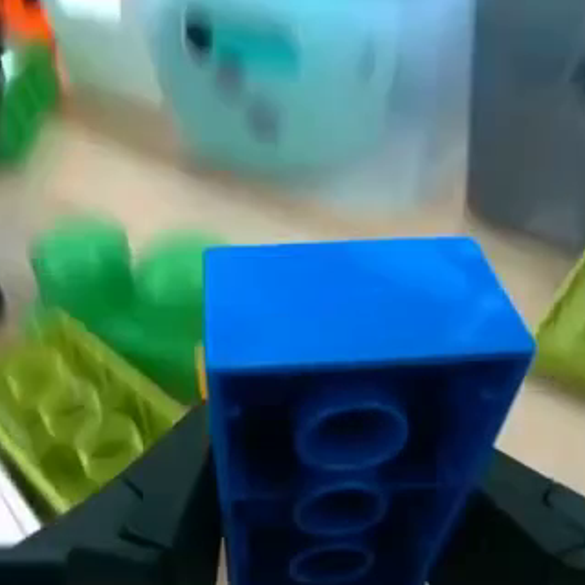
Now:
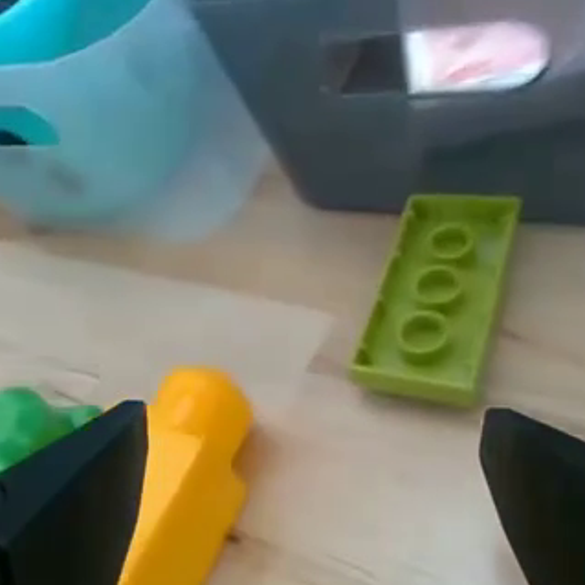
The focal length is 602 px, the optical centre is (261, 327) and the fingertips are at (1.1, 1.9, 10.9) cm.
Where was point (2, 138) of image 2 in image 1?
[226, 64]
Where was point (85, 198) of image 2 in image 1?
[273, 146]
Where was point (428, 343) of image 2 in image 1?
out of view
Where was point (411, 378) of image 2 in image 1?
out of view
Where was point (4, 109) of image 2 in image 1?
[253, 31]
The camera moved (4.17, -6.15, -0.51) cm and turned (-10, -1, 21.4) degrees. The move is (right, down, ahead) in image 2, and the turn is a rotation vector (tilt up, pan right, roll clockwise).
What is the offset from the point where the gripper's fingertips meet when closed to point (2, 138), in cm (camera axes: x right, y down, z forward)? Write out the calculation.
Match in image 1: (226, 64)
Lens distortion: small
Corrected for the turn = (226, 64) rotated by (10, 1, -21.4) degrees = (111, -36)
Disparity in y = -36 - 138 = -174 px
Pixels from centre = -36 - 327 = -363 px
Depth = (focal length · move down - pixels from centre · move ahead) / disparity = (602 · (-6.15) - (-363) · (-0.51)) / (-174) = (-3702.3 - 185.13) / (-174) = -3887.43 / (-174) = 22.3 cm
Right of the camera = (x - centre x) · depth / focal length = (2 - 261) · 22.3 / 602 = -9.6 cm
Down from the camera = (y - centre y) · depth / focal length = (138 - 327) · 22.3 / 602 = -7.0 cm
Offset = (right, down, depth) - fingertips = (-9.6, -7.0, 22.3) - (1.1, 1.9, 10.9) = (-10.7, -8.9, 11.4) cm
Between the fingers? no
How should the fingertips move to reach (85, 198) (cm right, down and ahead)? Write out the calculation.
Match in image 1: (273, 146)
Lens distortion: small
Corrected for the turn = (273, 146) rotated by (10, 1, -21.4) degrees = (193, 33)
Disparity in y = 33 - 198 = -165 px
Pixels from centre = 33 - 327 = -294 px
Depth = (focal length · move down - pixels from centre · move ahead) / disparity = (602 · (-6.15) - (-294) · (-0.51)) / (-165) = (-3702.3 - 149.94) / (-165) = -3852.24 / (-165) = 23.3 cm
Right of the camera = (x - centre x) · depth / focal length = (85 - 261) · 23.3 / 602 = -6.8 cm
Down from the camera = (y - centre y) · depth / focal length = (198 - 327) · 23.3 / 602 = -5.0 cm
Offset = (right, down, depth) - fingertips = (-6.8, -5.0, 23.3) - (1.1, 1.9, 10.9) = (-7.9, -6.9, 12.4) cm
Between the fingers? no
